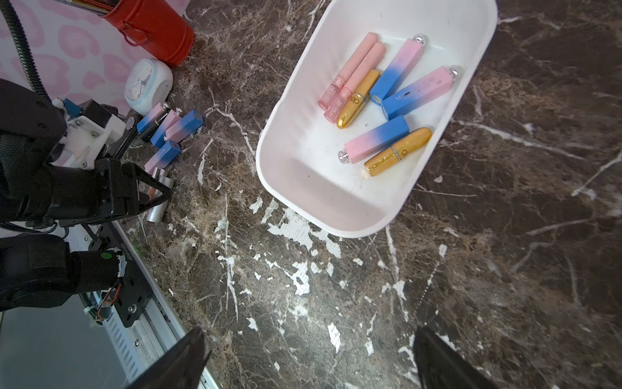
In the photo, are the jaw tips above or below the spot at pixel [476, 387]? In the photo, the jaw tips are above the spot at pixel [476, 387].
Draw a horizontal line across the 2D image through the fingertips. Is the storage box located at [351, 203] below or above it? In the 2D image, the storage box located at [351, 203] is above the fingertips.
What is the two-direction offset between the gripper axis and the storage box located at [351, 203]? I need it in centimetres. It's 4.9cm to the right and 3.7cm down.
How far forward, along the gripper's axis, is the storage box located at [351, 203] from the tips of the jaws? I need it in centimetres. 16.7cm along the approach axis.
